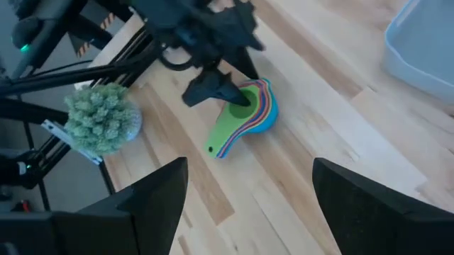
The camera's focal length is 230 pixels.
Centring the pale grey-blue translucent plastic basket at [418, 59] horizontally in the photo means moving it to the left.
Which way the pale grey-blue translucent plastic basket at [418, 59] moves to reach the plant, left or right in the image: left.
Toward the plant, the pale grey-blue translucent plastic basket at [418, 59] must move in the image in this vertical direction: down.
